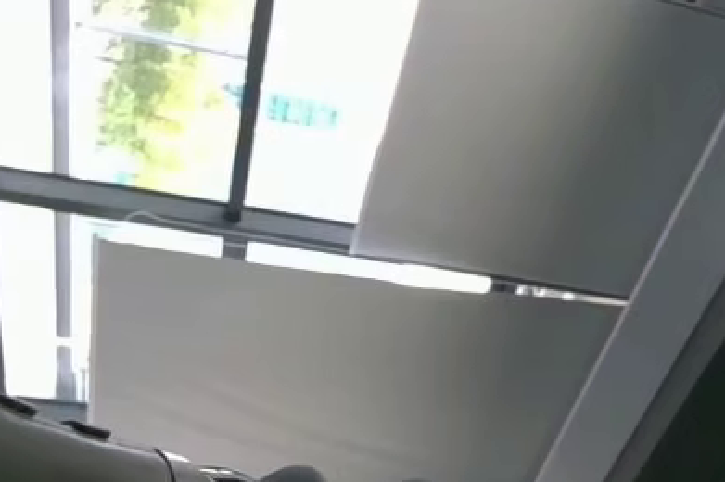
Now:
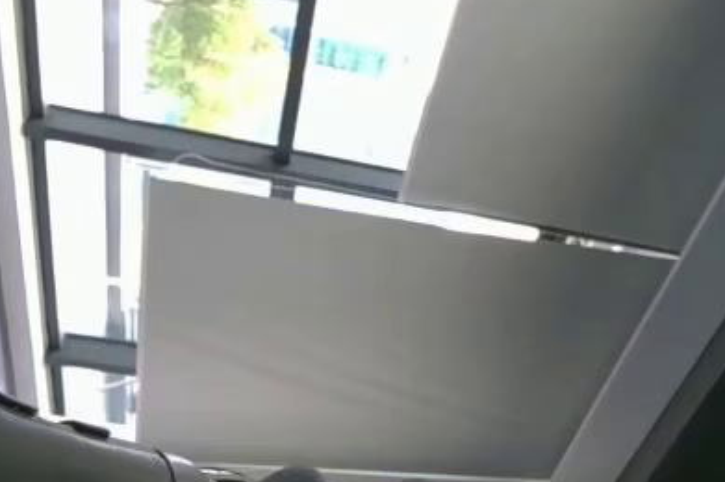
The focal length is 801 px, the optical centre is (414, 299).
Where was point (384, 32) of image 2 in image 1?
[334, 87]
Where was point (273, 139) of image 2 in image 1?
[224, 196]
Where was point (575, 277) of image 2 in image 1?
[528, 325]
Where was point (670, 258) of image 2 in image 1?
[619, 304]
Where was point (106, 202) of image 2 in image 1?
[56, 262]
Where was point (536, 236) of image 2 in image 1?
[488, 287]
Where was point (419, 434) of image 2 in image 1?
out of view
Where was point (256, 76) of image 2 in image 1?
[208, 133]
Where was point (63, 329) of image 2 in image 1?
[11, 391]
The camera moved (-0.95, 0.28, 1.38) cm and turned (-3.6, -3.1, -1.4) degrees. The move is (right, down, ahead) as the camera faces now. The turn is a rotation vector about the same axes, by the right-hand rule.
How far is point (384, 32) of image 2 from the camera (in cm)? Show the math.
Same point in image 1: (334, 87)
Lens distortion: small
Corrected for the turn = (334, 87) rotated by (3.6, 3.1, 1.4) degrees = (382, 32)
Disparity in x = 382 − 384 = -2 px, too small to triangulate
Depth by eye ≈ 202.3 cm
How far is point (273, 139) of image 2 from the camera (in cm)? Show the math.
Same point in image 1: (224, 196)
Lens distortion: small
Corrected for the turn = (224, 196) rotated by (3.6, 3.1, 1.4) degrees = (271, 142)
Disparity in y = 142 − 139 = 3 px, too small to triangulate
Depth by eye ≈ 220.6 cm
